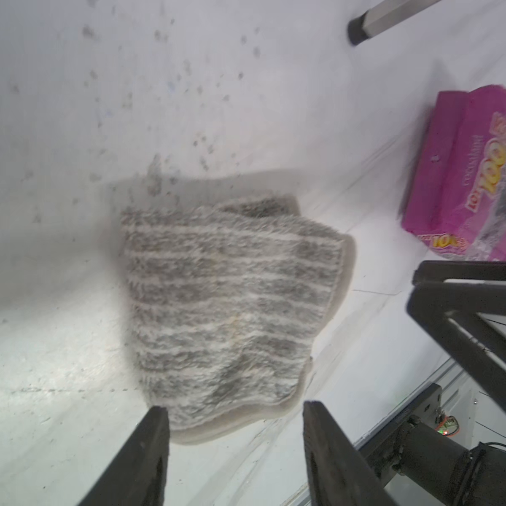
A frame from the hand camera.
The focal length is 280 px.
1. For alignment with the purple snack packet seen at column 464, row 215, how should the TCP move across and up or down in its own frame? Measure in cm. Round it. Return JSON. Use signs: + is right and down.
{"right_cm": 22, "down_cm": 0}
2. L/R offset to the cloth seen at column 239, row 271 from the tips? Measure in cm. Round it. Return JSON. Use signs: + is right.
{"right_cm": 1}
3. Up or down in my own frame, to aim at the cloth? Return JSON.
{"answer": "up"}
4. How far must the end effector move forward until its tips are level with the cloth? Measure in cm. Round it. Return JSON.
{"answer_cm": 7}
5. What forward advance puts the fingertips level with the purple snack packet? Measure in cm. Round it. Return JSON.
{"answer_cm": 18}
